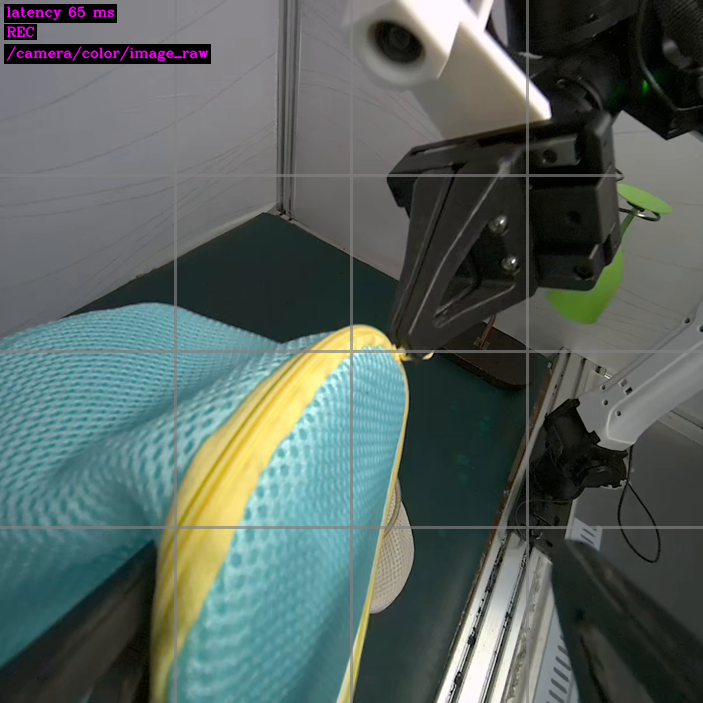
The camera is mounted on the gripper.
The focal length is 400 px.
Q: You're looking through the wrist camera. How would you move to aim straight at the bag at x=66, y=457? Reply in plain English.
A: Correction is 7.3 cm left and 2.1 cm up.
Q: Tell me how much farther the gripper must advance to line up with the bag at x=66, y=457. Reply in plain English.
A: Approximately 1.1 cm.
